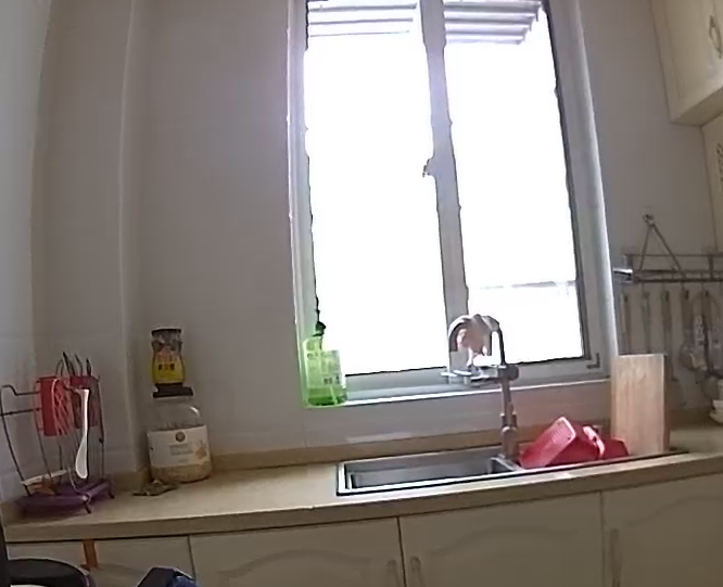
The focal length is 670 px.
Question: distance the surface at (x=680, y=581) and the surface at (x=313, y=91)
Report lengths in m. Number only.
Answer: 1.82

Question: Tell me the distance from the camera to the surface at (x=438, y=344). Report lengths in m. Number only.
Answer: 2.10

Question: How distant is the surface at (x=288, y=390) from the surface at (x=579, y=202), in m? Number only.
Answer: 1.12

